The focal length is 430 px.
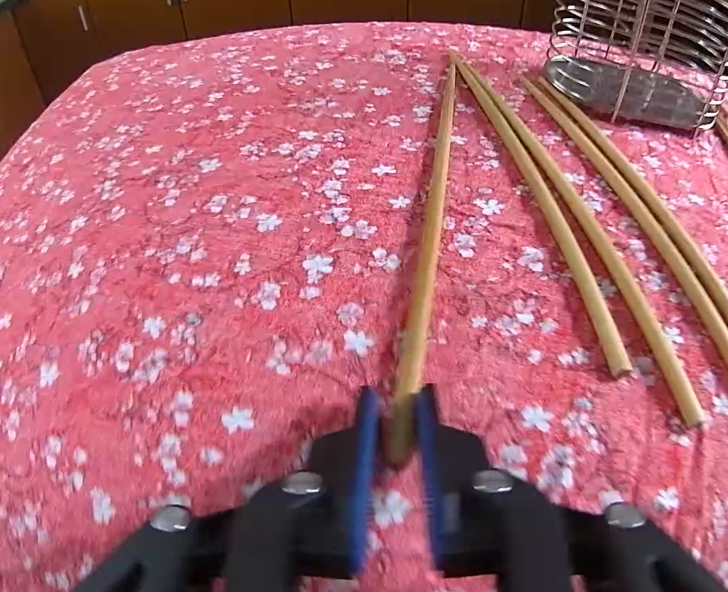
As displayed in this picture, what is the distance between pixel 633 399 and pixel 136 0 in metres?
1.615

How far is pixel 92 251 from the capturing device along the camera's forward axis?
17.7cm

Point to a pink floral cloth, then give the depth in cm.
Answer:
(155,256), 17.1 cm

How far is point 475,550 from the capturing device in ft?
0.211

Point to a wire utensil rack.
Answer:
(645, 18)

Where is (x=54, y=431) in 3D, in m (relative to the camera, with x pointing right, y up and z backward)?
(-0.115, -0.049, -0.123)

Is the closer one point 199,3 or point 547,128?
point 547,128

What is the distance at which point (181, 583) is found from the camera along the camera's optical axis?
5.5cm

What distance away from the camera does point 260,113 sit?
23.9cm

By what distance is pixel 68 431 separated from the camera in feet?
0.404

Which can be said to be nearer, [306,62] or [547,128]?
[547,128]

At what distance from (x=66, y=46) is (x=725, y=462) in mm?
1897

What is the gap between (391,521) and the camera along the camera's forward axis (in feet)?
0.351

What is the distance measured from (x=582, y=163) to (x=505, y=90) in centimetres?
8.5

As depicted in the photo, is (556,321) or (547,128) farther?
(547,128)

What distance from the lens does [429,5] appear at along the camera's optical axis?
3.643 feet

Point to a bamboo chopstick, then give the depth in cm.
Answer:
(433, 228), 16.8 cm

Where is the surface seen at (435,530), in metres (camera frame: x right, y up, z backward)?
(0.012, -0.043, -0.070)

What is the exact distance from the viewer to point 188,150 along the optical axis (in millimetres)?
219

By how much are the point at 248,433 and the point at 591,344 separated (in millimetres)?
118
